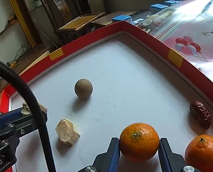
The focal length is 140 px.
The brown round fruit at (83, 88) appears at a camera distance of 0.17 m.
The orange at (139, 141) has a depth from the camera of 0.10 m.
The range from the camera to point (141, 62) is 0.20 m.
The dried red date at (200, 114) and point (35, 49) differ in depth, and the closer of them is the dried red date at (200, 114).
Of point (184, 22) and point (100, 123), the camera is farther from point (184, 22).
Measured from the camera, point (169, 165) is 0.07 m away.
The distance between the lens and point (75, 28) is 1.25 m.
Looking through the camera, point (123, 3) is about 1.55 m away.
